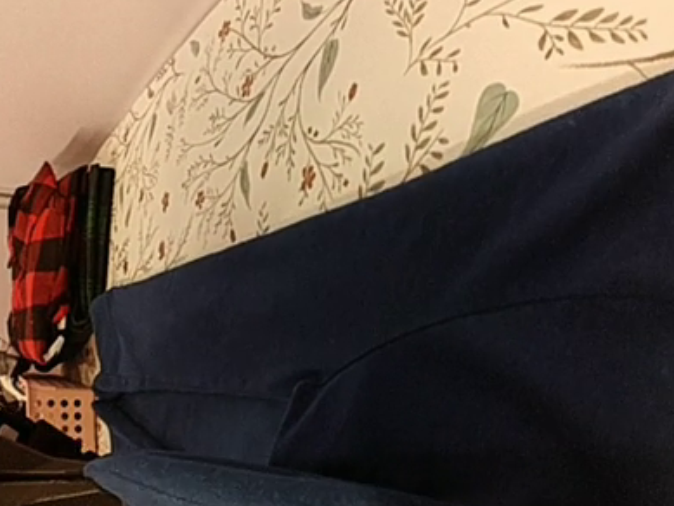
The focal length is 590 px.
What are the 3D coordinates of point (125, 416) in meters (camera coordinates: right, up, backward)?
(-0.191, -0.146, -0.495)

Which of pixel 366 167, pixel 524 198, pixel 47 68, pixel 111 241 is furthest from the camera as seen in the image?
pixel 111 241

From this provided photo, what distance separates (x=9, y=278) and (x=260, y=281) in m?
0.754

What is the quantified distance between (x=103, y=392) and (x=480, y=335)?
1.527 ft

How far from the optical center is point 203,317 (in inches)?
14.16

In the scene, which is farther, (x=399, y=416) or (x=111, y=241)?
(x=111, y=241)

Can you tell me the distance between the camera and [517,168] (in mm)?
180

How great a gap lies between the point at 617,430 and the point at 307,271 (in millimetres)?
162

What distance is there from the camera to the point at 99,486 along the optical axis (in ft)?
0.622

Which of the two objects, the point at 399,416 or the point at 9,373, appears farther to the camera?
the point at 9,373

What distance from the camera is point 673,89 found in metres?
0.137

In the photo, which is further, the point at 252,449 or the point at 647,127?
the point at 252,449

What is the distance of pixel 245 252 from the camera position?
0.321 metres

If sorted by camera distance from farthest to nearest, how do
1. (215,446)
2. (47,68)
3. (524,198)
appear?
(47,68)
(215,446)
(524,198)

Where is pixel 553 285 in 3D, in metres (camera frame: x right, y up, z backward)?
(0.064, -0.010, -0.168)

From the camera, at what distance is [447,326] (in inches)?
7.92

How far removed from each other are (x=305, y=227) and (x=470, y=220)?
0.326 feet

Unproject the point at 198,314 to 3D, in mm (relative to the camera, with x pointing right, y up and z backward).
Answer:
(-88, -39, -368)

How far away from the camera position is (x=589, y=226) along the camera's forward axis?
15.7 cm

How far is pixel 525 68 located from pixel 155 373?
34.8 centimetres

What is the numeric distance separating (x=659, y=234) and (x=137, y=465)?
0.165 m

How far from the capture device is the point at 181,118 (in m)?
0.461

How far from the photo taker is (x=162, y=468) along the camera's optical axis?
0.523 ft
